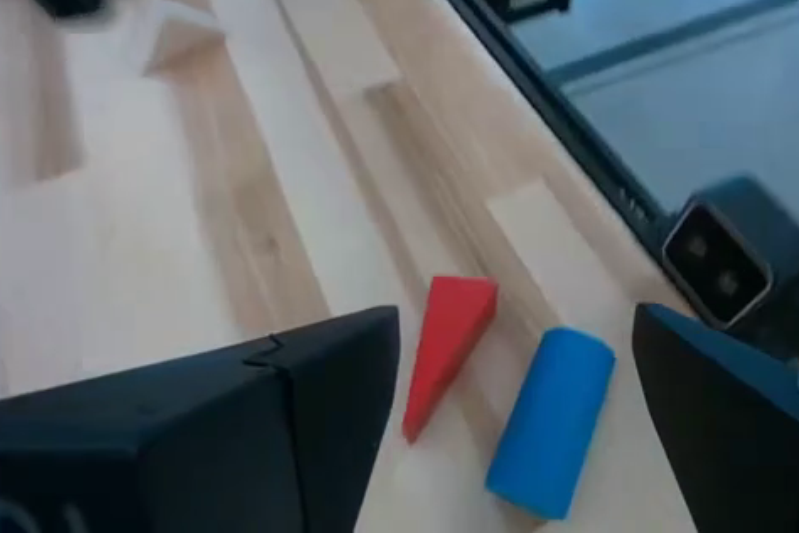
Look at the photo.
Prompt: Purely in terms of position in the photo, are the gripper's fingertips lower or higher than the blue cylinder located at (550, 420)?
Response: higher

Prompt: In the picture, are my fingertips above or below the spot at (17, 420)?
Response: above

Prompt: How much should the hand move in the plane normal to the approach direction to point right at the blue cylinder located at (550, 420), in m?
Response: 0.019 right / 0.068 down

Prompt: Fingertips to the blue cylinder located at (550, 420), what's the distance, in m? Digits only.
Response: 0.091

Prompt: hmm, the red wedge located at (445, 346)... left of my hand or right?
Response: left

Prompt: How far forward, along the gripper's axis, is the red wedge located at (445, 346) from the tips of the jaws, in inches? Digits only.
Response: 3.1

